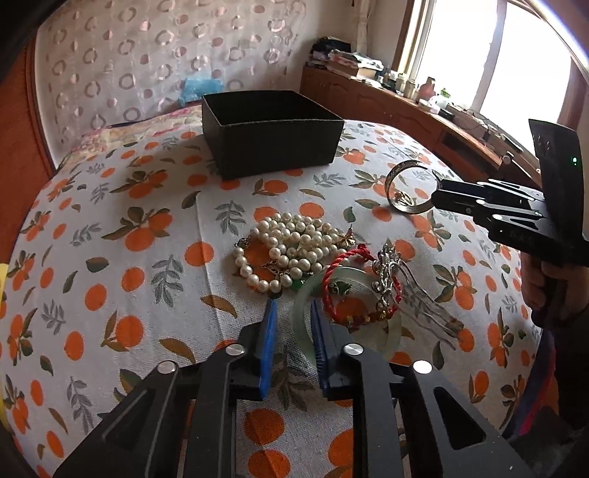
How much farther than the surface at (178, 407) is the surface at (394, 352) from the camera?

7.0 cm

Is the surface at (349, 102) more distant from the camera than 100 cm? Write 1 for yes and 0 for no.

1

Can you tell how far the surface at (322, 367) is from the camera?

7.4 cm

